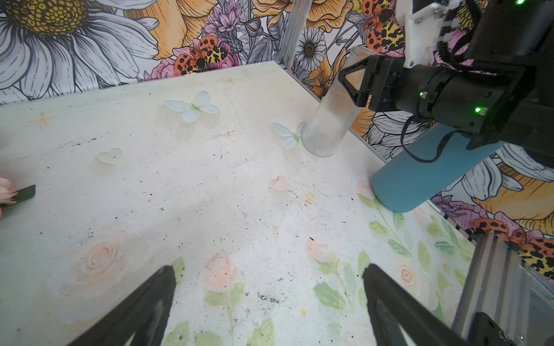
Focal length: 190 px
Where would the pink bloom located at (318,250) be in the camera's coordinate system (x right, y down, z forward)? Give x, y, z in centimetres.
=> (8.1, 13.2, 32.6)
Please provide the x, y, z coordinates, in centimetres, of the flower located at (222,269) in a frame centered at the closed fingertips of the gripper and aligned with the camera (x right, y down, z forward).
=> (-6.7, 8.6, 18.2)
